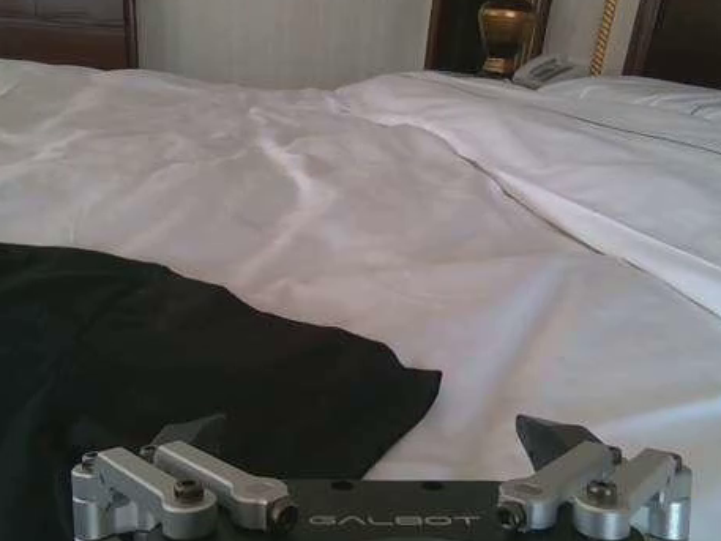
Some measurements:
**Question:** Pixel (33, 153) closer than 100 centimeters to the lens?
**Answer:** Yes

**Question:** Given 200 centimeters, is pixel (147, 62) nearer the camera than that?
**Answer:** No

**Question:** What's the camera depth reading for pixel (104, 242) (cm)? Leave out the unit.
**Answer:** 43.2

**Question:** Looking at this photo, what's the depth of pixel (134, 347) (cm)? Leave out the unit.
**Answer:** 30.4

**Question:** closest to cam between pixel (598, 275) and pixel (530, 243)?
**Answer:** pixel (598, 275)

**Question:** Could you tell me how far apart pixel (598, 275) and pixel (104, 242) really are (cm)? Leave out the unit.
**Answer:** 34.9

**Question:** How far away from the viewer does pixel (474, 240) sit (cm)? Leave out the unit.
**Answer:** 50.2

